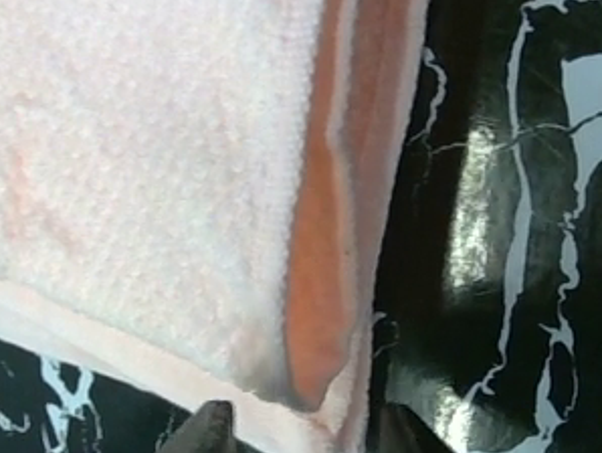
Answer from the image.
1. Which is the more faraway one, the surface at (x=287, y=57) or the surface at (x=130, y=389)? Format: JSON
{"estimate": "surface at (x=130, y=389)"}
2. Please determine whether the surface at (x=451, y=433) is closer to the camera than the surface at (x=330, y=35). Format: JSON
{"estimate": false}
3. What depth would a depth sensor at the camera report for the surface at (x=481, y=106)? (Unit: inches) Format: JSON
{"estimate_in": 5.8}
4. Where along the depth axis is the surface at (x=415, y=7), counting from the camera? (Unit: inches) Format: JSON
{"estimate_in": 5.7}
